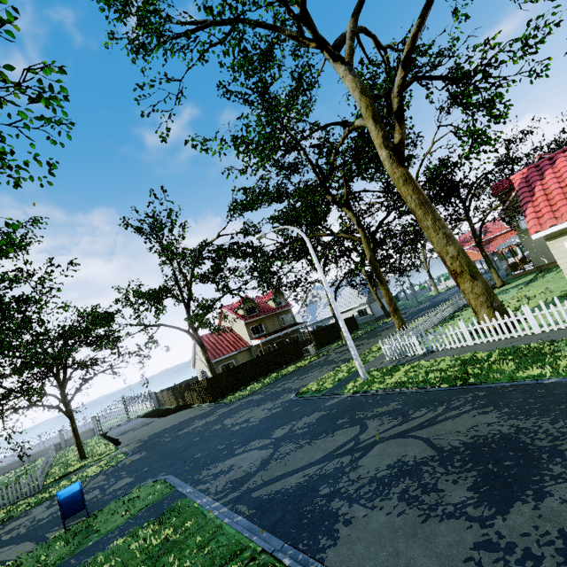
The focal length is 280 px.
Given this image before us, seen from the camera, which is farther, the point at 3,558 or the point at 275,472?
the point at 3,558

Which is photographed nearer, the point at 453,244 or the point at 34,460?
the point at 453,244

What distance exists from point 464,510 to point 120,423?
1734 inches

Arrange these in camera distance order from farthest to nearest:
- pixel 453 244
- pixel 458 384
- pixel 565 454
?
pixel 453 244 → pixel 458 384 → pixel 565 454

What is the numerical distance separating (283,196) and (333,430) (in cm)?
2094

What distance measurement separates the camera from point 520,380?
7.75m

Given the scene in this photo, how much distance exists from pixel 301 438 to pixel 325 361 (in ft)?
48.9

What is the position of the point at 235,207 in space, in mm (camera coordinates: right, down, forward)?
(-4255, -6676, 24984)

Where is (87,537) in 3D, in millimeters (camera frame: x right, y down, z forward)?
(-5830, 7540, 8422)

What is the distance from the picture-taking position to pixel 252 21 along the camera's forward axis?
17.5 m

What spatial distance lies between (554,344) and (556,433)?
17.1 ft

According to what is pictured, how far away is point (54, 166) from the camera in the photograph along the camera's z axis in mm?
5641

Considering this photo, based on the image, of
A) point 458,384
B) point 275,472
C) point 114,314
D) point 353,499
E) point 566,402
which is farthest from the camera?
point 114,314

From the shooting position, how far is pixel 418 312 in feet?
109

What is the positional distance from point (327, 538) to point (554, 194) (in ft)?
54.4

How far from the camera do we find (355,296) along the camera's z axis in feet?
147

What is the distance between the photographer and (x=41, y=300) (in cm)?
1007

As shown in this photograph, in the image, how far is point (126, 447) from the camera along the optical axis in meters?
20.4

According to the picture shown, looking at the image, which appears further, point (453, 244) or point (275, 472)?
point (453, 244)

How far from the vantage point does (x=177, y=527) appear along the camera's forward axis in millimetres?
7016

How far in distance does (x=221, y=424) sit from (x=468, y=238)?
69.8 m

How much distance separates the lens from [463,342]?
12.3 m

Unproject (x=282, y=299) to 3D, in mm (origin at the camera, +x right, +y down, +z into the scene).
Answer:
(-187, 2311, 39969)
